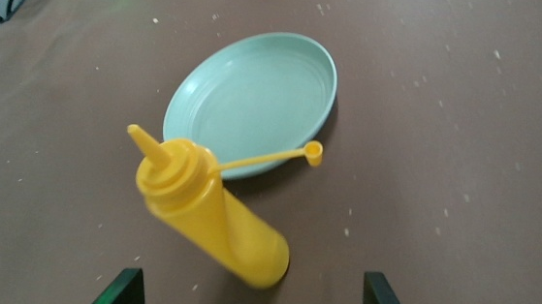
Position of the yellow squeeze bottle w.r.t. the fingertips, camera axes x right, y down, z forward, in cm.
(-4.2, -4.4, 2.9)

